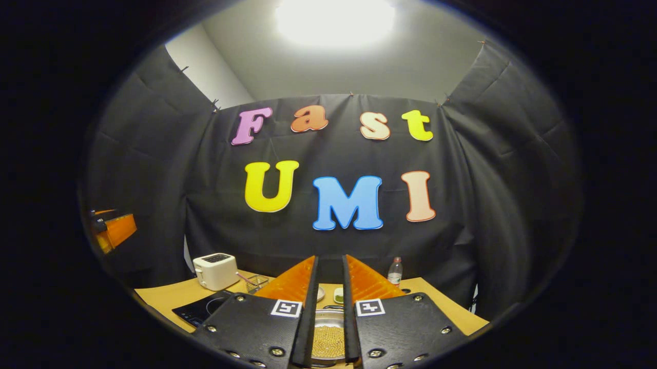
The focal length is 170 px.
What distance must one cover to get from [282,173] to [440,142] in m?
1.01

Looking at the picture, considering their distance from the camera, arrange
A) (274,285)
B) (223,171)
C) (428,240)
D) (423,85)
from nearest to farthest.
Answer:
(274,285) < (428,240) < (223,171) < (423,85)

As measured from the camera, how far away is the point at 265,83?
2210 millimetres

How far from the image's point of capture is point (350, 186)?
2.797 feet

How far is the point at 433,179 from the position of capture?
807 millimetres

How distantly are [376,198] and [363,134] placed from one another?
0.45 metres

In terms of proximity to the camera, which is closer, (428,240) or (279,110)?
(428,240)

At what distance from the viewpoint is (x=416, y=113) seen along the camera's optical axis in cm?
94.7

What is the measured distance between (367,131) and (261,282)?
1134 mm

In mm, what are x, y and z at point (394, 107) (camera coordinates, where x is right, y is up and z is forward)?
(458, 643, 965)

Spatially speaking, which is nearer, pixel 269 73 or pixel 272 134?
pixel 272 134

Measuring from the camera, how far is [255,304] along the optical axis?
61mm

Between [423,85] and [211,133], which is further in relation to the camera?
[423,85]

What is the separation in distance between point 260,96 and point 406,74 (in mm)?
2652

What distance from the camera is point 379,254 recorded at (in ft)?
2.47

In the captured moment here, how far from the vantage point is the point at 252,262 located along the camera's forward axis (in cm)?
78.3

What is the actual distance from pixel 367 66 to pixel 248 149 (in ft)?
7.02

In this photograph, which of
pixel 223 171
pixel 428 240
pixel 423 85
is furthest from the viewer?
pixel 423 85

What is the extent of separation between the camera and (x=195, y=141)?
0.91m

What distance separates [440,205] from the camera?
2.503ft

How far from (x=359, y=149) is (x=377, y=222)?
460mm

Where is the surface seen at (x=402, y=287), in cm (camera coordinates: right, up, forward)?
(36.2, -55.7, 61.2)

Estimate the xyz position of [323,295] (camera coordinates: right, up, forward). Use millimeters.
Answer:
(-27, -537, 583)
